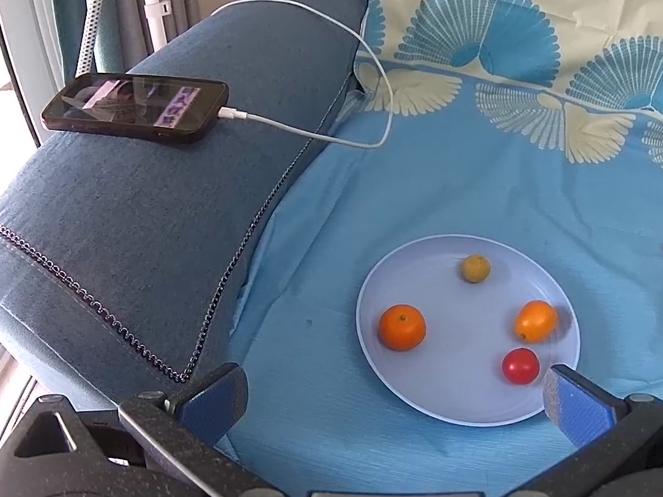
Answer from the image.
Could the gripper sweep through the whole right half of the photo and hit the orange kumquat? yes
To check whether a tray fits between them, you run a ruler from the mandarin at <402, 327> toward the orange kumquat. Which way in the picture does it point, left or right? right
Listing them right to left as the camera sees them, which should I name first, the mandarin at <402, 327> or the red tomato at <520, 365>? the red tomato
